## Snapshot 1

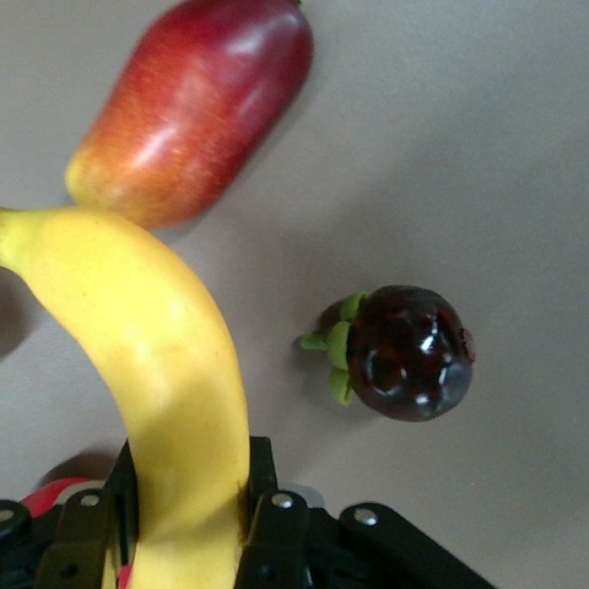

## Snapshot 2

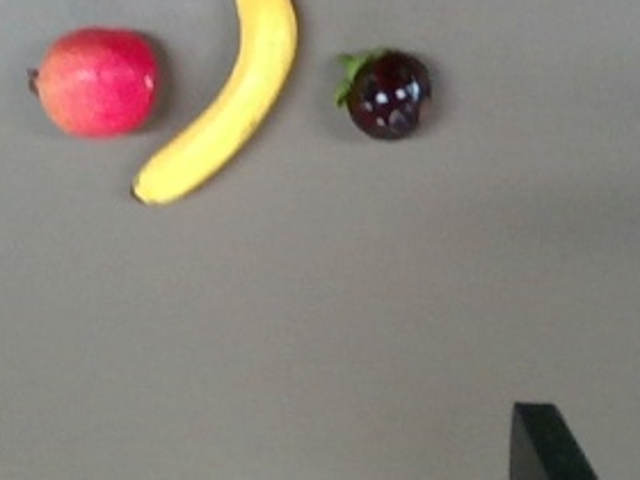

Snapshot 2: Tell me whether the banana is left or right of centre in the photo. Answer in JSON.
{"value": "left"}
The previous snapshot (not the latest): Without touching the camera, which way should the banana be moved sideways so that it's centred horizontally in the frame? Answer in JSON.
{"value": "right"}
